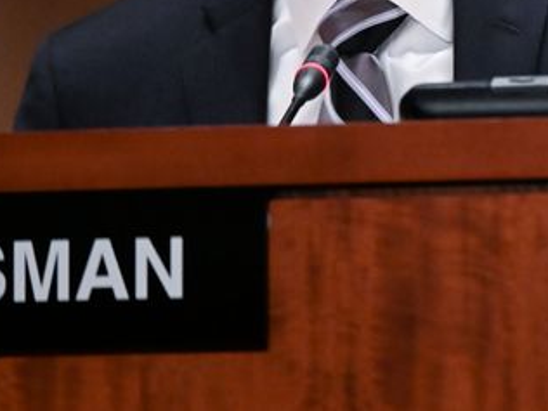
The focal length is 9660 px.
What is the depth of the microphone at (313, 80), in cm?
632.1
